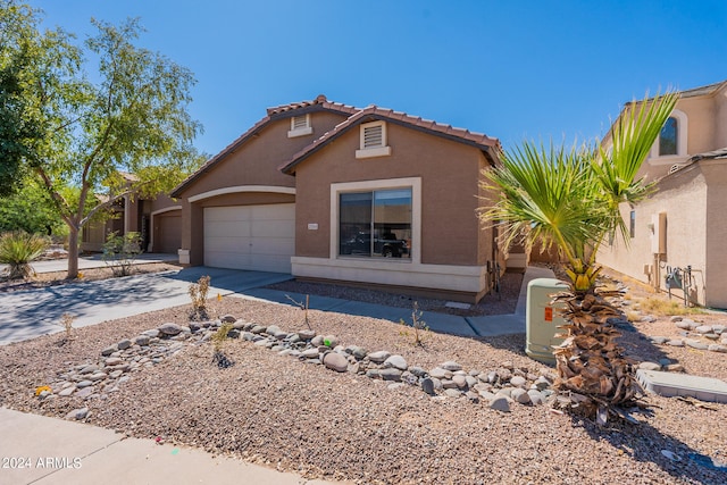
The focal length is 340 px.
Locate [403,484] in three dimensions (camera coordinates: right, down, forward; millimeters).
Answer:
(295, 1772, 2475)

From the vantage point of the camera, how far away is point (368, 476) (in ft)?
8.43

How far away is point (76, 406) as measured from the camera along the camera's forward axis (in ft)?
12.0

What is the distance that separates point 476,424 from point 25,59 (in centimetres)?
1368

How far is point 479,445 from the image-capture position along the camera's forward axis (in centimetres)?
282

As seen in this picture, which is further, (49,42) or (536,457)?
(49,42)

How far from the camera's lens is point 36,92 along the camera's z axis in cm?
1023

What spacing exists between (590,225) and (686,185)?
836cm

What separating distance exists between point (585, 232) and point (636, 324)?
5.73 m

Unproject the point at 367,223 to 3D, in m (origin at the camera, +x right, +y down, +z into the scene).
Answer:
(0.11, -0.54, 9.43)

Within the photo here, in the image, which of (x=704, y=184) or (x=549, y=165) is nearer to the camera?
(x=549, y=165)

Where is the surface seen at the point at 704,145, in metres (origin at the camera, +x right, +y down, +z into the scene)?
(12.82, -3.63, 12.69)

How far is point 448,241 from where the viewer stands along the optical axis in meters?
8.28

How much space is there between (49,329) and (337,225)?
652 cm

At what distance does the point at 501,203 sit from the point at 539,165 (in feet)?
1.95

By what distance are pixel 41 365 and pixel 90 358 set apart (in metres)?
0.53

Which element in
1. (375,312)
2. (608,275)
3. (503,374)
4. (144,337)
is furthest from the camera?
(608,275)

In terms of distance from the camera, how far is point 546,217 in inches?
126

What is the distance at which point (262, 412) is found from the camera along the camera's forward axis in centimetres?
332

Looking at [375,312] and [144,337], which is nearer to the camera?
[144,337]

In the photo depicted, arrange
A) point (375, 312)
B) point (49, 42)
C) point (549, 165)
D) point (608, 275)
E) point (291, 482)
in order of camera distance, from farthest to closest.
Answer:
point (608, 275), point (49, 42), point (375, 312), point (549, 165), point (291, 482)

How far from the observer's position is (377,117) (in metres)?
8.86

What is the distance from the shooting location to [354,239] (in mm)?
9695
